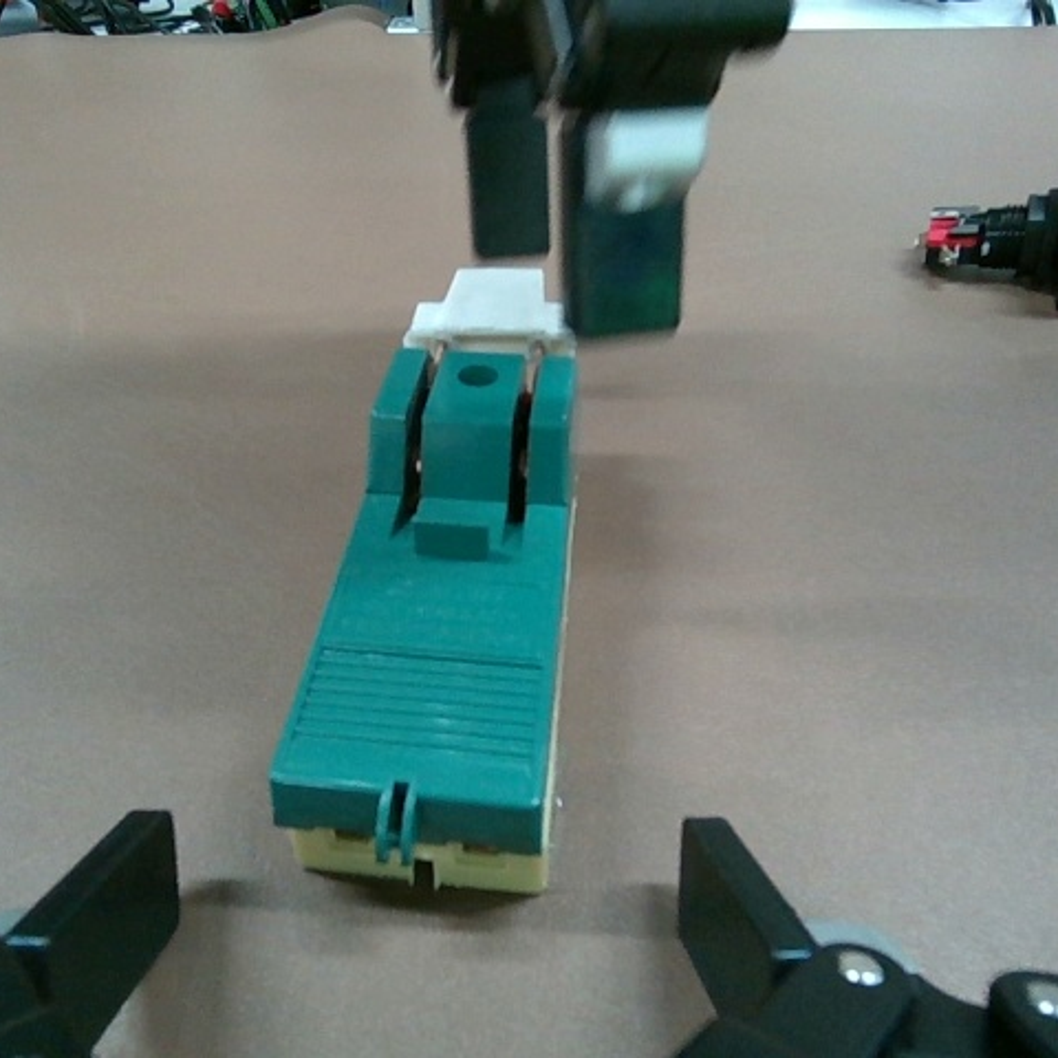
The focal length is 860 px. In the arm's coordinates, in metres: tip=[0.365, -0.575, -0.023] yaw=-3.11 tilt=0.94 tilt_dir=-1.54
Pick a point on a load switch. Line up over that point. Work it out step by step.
Load switch: pixel (437, 640)
Spot straight below the gripper: (431, 861)
Error right in the image ≈ 0.004 m
Error up in the image ≈ 0.020 m
Image right, in the arm's axes = (cos(yaw), sin(yaw)) = (cos(-3.11), sin(-3.11)) = (-1.000, -0.032)
Image up, in the arm's axes = (-sin(yaw), cos(yaw)) = (0.032, -1.000)
Move = error right × image right + error up × image up = 0.004 × (-1.000, -0.032) + 0.020 × (0.032, -1.000) = (-0.003, -0.020) m
Target = tip + move = (0.365, -0.575) + (-0.003, -0.020) = (0.362, -0.595) m
Length of the move = √((-0.003)² + (-0.020)²) = 0.02022 m
Lined up before moving (within 0.02 m)? 0.02022 ≥ 0.02, so no
